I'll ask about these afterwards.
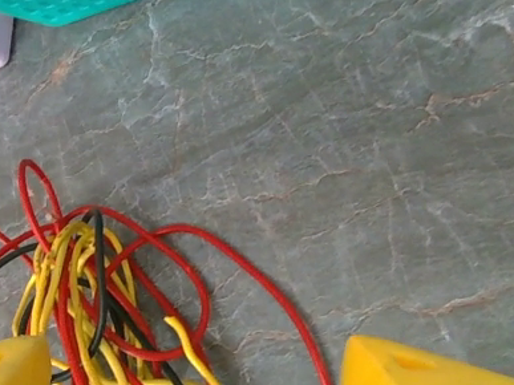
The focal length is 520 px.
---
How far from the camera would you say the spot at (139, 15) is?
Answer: About 0.261m from the camera.
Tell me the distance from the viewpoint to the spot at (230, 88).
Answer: Roughly 0.230m.
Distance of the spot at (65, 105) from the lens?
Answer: 0.268m, roughly.
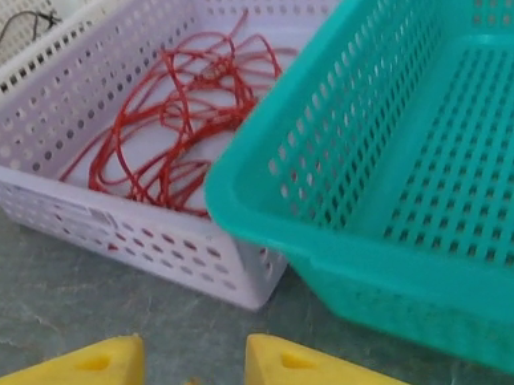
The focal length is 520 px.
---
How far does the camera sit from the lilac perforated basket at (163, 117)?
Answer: I'd say 0.443m.
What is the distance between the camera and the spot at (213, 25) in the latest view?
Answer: Somewhere near 0.562m.
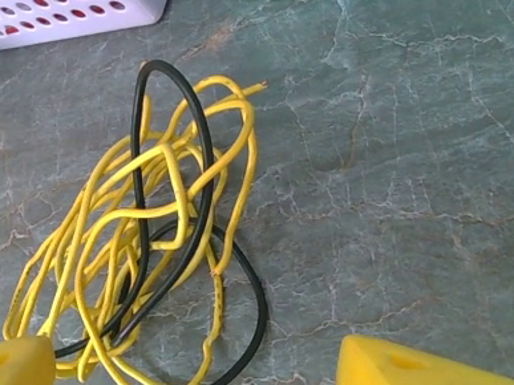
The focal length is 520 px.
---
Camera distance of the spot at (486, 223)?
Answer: The spot at (486, 223) sits about 0.173m away.
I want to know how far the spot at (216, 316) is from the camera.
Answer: 0.198m from the camera.
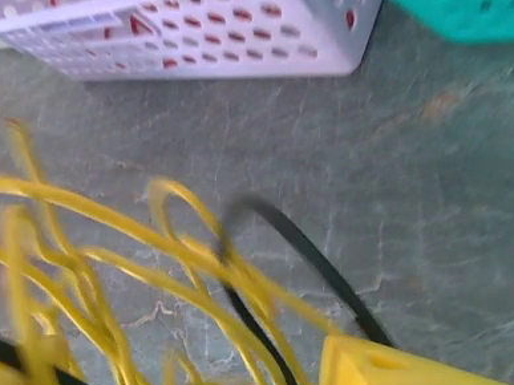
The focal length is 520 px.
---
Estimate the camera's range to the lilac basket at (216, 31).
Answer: Depth: 0.230m.
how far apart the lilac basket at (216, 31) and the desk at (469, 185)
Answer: roughly 0.122m
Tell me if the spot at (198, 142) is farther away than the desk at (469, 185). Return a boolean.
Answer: True
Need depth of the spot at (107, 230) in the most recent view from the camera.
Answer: 0.288m.
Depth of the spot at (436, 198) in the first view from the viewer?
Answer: Depth: 0.189m.
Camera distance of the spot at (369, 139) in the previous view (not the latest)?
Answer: Depth: 0.201m.
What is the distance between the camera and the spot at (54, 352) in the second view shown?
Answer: The spot at (54, 352) in the second view shown sits about 0.307m away.
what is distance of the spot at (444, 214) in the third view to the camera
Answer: It's about 0.180m away.
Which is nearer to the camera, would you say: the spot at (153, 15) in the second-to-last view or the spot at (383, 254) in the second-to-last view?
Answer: The spot at (383, 254) in the second-to-last view is closest.
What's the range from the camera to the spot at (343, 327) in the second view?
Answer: I'd estimate 0.282m.
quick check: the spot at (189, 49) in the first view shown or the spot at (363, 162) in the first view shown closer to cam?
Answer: the spot at (363, 162) in the first view shown
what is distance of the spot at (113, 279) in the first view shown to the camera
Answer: 0.211m, roughly.
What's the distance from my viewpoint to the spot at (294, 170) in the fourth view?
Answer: I'd say 0.234m.
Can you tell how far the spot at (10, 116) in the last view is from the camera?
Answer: About 0.419m from the camera.
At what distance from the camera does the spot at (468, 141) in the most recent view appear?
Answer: Maybe 0.197m.
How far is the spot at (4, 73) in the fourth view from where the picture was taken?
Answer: Maybe 0.469m.
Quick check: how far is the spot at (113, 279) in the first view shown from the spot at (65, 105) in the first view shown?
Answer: Looks like 0.109m.
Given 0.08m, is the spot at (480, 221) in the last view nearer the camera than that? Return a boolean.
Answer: False
